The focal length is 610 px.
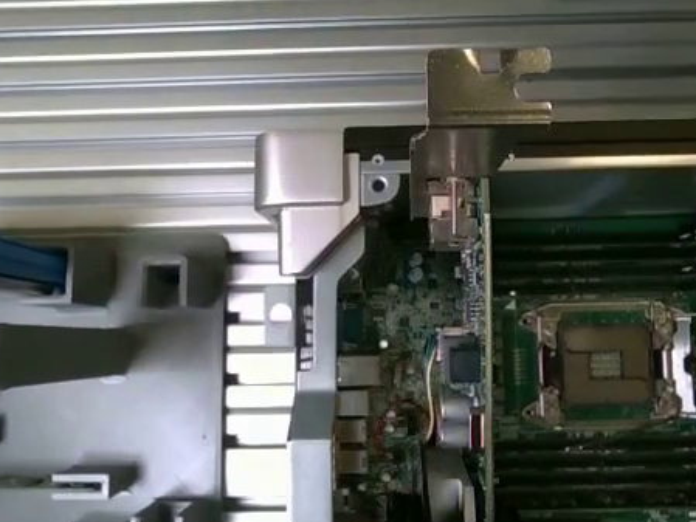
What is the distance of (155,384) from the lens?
40.1cm

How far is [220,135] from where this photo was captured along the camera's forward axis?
42.5 cm

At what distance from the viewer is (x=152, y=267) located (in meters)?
0.375

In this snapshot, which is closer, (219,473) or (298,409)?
(298,409)

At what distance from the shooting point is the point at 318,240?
237 millimetres

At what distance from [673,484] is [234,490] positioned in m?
0.270

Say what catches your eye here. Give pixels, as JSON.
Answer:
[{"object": "gpu", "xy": [478, 319]}]

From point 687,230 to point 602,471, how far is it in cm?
15.6

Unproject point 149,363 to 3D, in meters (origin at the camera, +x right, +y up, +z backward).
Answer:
(-0.128, -0.067, -0.403)

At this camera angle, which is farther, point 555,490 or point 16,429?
point 16,429

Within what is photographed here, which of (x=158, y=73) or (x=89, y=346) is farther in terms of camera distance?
(x=158, y=73)

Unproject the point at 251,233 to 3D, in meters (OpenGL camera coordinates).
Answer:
(-0.063, 0.018, -0.413)

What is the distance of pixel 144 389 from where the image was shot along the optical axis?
15.78 inches

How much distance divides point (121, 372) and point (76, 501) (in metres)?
0.086

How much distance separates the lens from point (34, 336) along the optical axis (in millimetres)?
297

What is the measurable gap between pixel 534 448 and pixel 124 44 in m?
0.385

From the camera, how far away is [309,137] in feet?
0.782

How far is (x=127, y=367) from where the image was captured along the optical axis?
0.403 m
